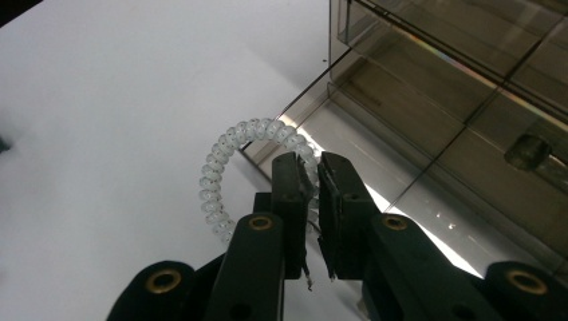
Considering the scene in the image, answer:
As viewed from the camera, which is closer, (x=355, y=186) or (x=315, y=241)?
(x=355, y=186)

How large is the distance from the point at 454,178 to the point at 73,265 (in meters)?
0.23

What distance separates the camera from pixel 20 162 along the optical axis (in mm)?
210

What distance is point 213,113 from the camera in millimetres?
201

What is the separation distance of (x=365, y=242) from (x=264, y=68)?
6.38 inches

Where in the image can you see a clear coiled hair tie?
(231, 163)

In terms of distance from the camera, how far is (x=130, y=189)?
0.619 ft

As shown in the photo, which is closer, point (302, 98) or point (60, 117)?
point (302, 98)

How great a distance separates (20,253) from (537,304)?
0.828 ft

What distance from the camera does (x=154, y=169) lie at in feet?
0.63

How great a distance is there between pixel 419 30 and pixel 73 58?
26.4 centimetres

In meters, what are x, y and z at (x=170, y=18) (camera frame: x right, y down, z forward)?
(-0.093, -0.120, 0.241)

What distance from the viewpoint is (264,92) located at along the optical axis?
20.1 cm

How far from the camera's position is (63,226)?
186 millimetres

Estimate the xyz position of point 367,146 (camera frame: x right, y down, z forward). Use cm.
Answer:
(5.1, -0.9, 17.3)

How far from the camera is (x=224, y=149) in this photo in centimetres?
11.8

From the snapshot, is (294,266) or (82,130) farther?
(82,130)

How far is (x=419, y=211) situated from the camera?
6.15 inches
